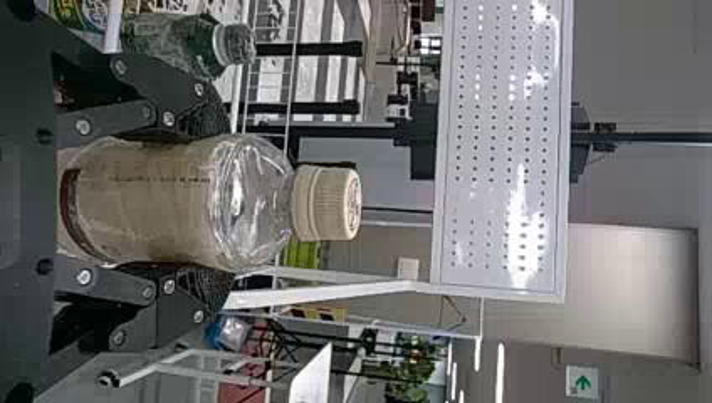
i need the depth for the point at (212, 29)
Tell me briefly.
Answer:
1.2 ft, roughly.
For this image, determine the depth of the point at (467, 108). Tell me briefly.
Answer:
About 1.8 ft from the camera.
Compute the depth of the point at (462, 148) in camera coordinates. Tell me briefly.
Answer:
1.8 ft or so.
Work out how far the point at (311, 371) is from the camera's viewpoint. Answer in a sentence.
Answer:
The camera is 5.0 ft from the point at (311, 371).
Need depth of the point at (418, 316) from the camera. Tell me briefly.
Answer:
6.9 ft or so.
The point at (363, 190) — depth? Answer in a sentence.
Answer:
Its depth is about 7.5 ft.
